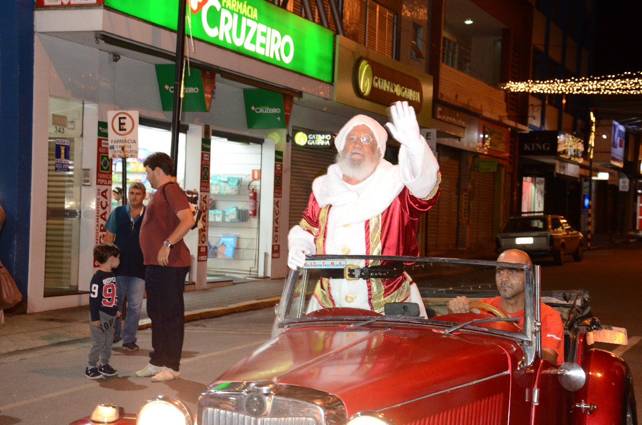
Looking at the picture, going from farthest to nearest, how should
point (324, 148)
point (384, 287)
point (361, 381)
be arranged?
point (324, 148)
point (384, 287)
point (361, 381)

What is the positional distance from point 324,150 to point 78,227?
8.47 meters

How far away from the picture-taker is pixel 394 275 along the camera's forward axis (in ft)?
13.1

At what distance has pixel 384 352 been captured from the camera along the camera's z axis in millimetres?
3033

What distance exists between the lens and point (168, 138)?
13.9 m

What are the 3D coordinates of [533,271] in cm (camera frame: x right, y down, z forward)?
(100, 28, 354)

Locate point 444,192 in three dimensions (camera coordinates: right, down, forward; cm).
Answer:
(426, -69, 2592)

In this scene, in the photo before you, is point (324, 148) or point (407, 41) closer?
point (324, 148)

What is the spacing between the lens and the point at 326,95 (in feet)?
53.3

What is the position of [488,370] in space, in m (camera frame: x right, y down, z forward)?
(0.70, 0.66, 3.14)

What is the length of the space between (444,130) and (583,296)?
1948cm

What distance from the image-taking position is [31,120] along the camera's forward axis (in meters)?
10.7

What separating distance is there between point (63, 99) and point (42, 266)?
8.27ft

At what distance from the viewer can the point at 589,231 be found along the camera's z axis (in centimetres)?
3472

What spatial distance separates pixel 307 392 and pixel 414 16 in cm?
2157

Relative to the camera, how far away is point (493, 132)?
2914 centimetres

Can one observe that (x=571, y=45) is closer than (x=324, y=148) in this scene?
No

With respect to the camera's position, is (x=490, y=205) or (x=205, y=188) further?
(x=490, y=205)

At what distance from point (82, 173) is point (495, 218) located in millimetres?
22260

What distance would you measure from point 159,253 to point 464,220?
71.5 ft

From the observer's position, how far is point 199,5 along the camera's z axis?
12461 millimetres

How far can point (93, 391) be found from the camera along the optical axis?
648cm

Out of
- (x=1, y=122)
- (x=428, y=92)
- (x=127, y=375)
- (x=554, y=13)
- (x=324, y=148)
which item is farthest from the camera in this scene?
(x=554, y=13)
